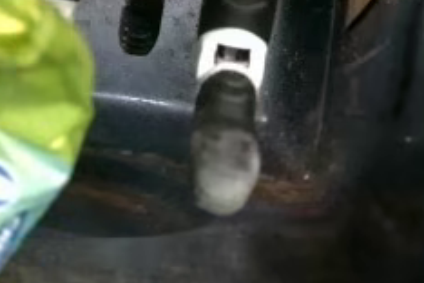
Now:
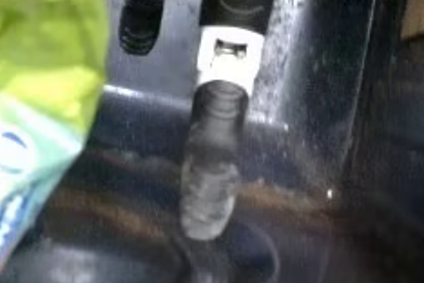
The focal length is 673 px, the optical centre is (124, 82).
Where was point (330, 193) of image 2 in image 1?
[307, 176]
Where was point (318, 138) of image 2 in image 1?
[294, 128]
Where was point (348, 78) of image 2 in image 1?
[317, 72]
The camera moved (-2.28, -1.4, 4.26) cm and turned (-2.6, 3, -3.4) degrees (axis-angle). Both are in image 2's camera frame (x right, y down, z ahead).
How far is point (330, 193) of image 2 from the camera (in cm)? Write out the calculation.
Match in image 1: (307, 176)
Lens distortion: too large to triangulate
Depth by eye: about 30.9 cm
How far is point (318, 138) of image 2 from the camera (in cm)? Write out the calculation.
Match in image 1: (294, 128)
Lens distortion: too large to triangulate
Depth by eye: about 32.6 cm
